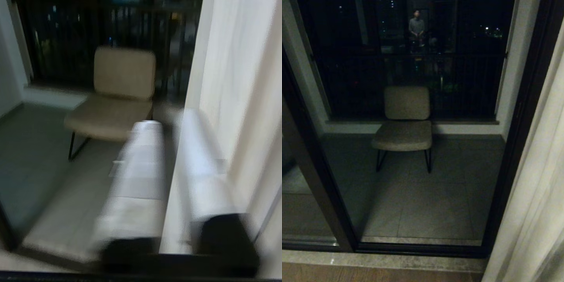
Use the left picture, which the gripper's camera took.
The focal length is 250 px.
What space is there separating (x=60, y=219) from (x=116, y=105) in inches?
40.24

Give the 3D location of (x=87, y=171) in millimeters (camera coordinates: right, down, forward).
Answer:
(-416, 242, 2001)

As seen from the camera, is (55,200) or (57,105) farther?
(57,105)

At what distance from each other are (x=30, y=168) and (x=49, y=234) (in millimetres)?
660

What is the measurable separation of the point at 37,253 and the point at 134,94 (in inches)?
53.41

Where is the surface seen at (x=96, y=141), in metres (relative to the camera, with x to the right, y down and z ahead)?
(-0.390, 0.008, 2.283)

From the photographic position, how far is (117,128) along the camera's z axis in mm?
1892

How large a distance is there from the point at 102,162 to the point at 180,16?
52.34 inches

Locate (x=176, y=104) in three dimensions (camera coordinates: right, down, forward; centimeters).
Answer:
(32.7, -33.4, 229.1)

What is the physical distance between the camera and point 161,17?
205.3 centimetres

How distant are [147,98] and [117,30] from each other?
667mm

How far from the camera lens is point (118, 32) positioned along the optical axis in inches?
87.76

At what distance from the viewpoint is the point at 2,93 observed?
2513mm

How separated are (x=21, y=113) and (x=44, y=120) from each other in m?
0.308

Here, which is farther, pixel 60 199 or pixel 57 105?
pixel 57 105

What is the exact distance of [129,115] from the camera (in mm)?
2042

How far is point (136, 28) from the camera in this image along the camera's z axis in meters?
2.170

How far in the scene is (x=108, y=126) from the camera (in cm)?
192.0

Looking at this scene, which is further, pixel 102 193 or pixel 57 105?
pixel 57 105

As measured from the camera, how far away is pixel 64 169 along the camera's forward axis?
2.033 m

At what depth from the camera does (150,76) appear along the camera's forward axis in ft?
6.708
